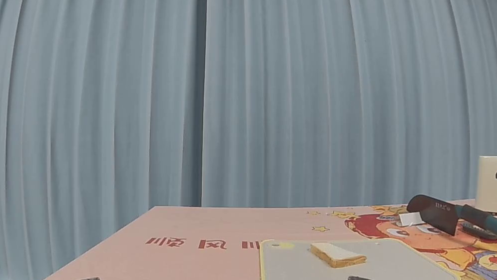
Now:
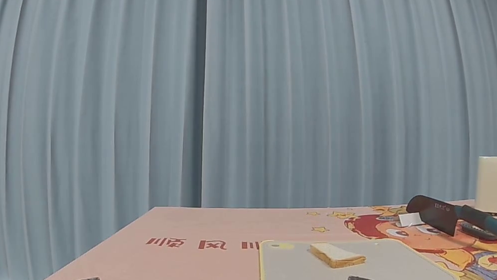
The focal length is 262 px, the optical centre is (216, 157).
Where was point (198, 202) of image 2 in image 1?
[198, 202]
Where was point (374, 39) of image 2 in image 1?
[374, 38]
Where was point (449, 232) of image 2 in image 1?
[450, 232]
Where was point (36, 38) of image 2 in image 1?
[36, 38]
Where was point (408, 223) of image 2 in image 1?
[408, 222]
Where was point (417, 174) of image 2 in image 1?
[417, 173]
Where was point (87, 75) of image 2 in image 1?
[87, 74]
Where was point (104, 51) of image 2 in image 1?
[104, 50]
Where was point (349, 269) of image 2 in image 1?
[350, 269]
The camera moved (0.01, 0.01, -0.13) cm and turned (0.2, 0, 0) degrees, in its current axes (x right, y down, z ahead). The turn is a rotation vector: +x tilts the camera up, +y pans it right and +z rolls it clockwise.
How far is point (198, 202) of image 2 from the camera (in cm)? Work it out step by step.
Same point in image 1: (198, 202)
Lens distortion: small
With the camera's turn undone = (198, 202) rotated by (-0.2, 0, 0) degrees = (198, 203)
Shift in y = 203 - 202 = 1 px, too small to triangulate
Depth by eye ≈ 127.9 cm
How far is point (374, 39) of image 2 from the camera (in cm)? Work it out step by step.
Same point in image 1: (374, 38)
Lens distortion: too large to triangulate
Depth by eye ≈ 122.9 cm
